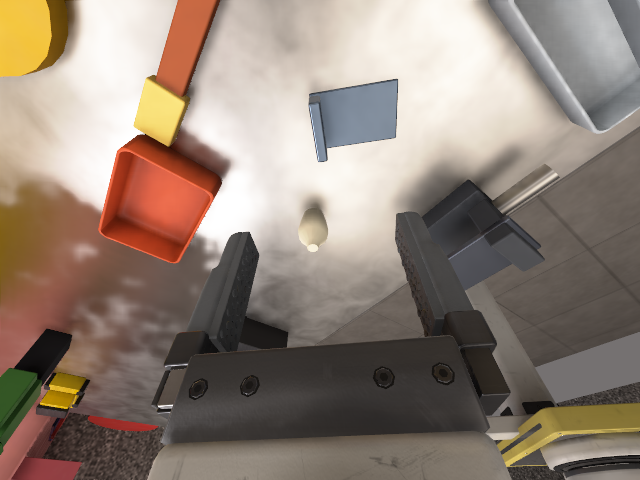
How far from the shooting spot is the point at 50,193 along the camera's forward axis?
312 mm

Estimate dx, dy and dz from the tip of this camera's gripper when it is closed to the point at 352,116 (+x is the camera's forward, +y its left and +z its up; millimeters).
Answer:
(124, -29, 115)

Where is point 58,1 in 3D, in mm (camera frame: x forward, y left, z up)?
(196, 192, 175)

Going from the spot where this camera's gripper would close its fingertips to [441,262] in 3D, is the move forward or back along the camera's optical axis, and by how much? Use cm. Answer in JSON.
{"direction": "back", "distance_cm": 3.5}

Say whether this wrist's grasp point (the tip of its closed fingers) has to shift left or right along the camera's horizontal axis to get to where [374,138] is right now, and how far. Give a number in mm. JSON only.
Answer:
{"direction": "right", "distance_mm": 53}

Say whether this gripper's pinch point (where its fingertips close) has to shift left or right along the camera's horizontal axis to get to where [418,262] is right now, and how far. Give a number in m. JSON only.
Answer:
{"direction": "right", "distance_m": 0.034}

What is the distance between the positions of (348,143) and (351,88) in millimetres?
50

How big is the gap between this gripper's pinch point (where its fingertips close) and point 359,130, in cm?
17.4

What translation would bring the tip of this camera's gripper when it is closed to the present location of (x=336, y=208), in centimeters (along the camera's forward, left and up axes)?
(19.8, -1.9, 3.6)

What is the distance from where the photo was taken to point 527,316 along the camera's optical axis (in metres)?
2.019

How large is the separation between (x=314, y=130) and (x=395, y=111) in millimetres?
82

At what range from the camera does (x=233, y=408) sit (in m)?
0.060

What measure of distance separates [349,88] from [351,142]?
0.049 meters

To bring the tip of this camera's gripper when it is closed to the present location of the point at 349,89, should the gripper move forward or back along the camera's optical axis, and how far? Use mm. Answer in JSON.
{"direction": "forward", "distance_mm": 109}

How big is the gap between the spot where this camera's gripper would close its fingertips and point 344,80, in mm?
176

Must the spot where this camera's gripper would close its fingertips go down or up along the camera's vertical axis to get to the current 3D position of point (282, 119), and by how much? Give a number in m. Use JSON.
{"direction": "up", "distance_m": 0.114}

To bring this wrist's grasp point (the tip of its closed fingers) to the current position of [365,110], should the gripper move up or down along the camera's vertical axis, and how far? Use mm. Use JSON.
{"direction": "up", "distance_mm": 119}

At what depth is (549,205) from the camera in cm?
134.4

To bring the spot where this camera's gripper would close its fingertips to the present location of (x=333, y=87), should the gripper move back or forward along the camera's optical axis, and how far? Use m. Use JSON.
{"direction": "forward", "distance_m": 0.110}

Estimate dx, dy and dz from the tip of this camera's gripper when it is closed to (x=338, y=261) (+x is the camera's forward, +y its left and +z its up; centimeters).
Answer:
(26.1, -2.5, -3.4)
